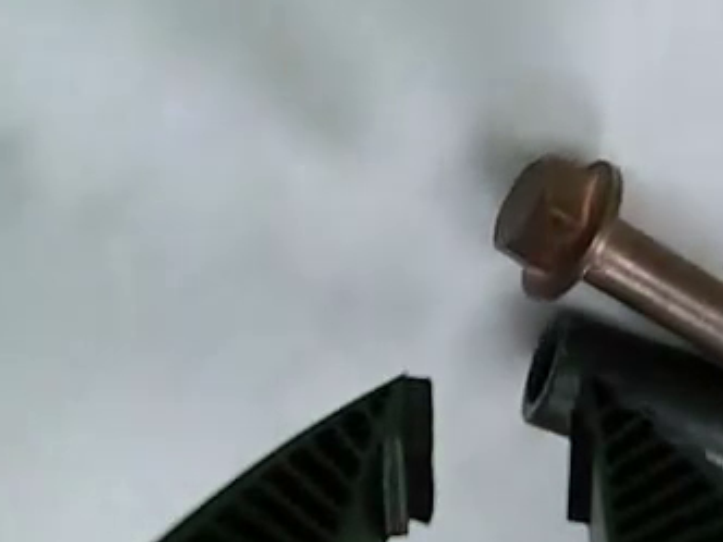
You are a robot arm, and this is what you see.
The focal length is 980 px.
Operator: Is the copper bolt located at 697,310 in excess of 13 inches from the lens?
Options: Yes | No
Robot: No
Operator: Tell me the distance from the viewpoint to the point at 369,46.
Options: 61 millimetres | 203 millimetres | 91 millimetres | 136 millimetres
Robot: 136 millimetres
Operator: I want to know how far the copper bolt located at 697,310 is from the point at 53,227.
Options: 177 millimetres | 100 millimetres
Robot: 100 millimetres
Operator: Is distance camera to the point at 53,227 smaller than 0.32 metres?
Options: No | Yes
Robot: Yes
